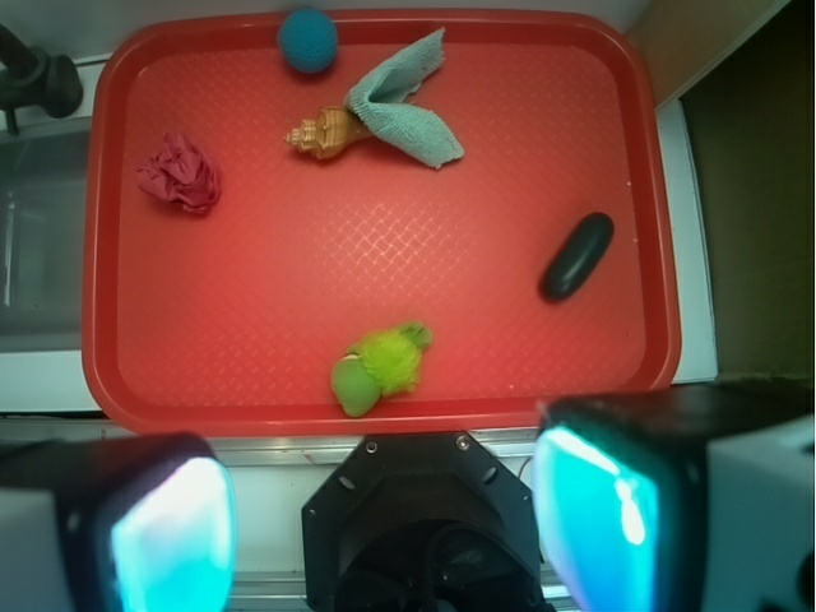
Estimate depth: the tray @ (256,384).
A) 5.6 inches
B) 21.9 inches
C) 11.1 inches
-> C
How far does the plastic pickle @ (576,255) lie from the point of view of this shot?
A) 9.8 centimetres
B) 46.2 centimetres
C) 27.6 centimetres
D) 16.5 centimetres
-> C
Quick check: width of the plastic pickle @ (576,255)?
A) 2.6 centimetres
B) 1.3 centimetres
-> A
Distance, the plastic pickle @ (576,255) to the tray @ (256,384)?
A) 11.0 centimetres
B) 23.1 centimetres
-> B
